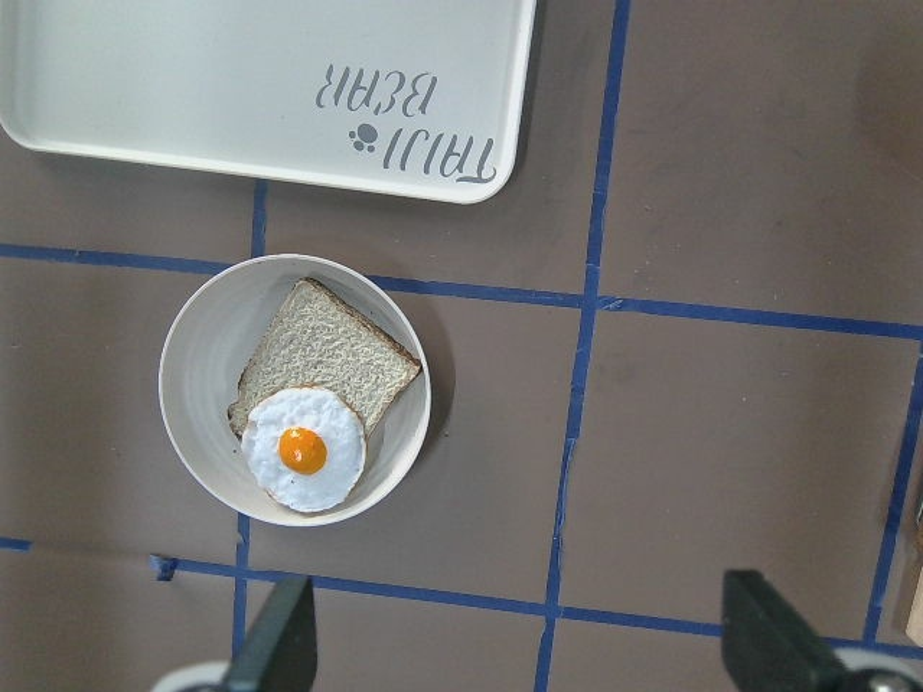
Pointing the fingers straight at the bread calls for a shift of 11.7 cm to the left and 2.5 cm up.
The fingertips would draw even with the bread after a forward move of 32.5 cm.
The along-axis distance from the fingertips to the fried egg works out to 31.5 cm.
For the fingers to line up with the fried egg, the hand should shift 12.8 cm to the left.
